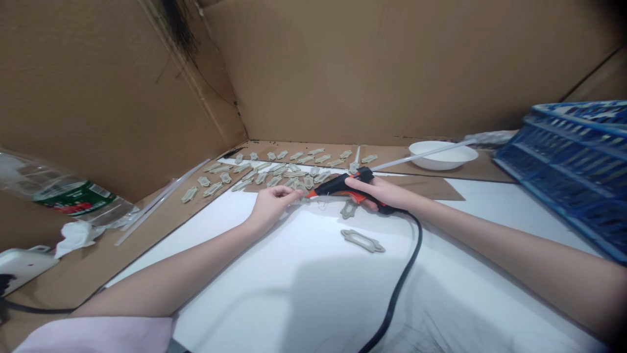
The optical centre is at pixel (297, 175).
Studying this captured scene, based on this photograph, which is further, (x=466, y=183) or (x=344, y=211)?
(x=466, y=183)

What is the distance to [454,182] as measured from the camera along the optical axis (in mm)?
317

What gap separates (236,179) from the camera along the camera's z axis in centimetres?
40.6

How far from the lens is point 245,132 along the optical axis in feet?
2.084

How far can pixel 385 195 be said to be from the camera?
22.7 centimetres

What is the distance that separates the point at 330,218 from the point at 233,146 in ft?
1.652

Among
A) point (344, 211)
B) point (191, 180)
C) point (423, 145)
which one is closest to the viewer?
point (344, 211)

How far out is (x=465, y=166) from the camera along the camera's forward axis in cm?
35.2

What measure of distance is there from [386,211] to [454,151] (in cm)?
24.5

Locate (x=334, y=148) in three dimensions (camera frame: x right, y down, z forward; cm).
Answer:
(12.0, -11.6, 49.7)

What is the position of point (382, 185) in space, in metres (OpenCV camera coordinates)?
(0.132, 0.019, 0.237)

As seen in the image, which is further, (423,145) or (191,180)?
(191,180)

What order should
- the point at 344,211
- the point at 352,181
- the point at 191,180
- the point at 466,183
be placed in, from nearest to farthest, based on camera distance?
the point at 352,181 < the point at 344,211 < the point at 466,183 < the point at 191,180

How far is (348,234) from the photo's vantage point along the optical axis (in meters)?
0.239

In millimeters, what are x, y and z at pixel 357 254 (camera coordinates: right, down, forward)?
(83, 145, 215)

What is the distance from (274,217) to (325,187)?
0.106 metres

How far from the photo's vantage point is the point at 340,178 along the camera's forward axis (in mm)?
265

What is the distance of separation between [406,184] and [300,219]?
249mm

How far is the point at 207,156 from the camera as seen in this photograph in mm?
503

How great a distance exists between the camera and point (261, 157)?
19.68 inches

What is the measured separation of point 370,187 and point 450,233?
12.1cm

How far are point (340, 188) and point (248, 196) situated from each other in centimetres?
20.6
